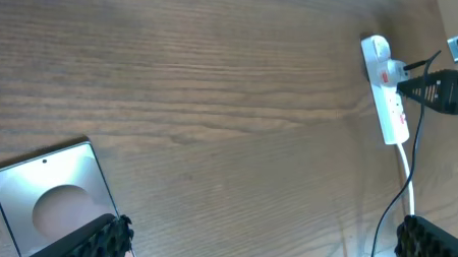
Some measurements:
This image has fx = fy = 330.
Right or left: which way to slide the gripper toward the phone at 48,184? left
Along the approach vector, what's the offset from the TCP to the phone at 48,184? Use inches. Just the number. 5.9
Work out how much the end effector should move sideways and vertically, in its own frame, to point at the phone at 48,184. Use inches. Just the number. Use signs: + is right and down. -7.1, 3.9
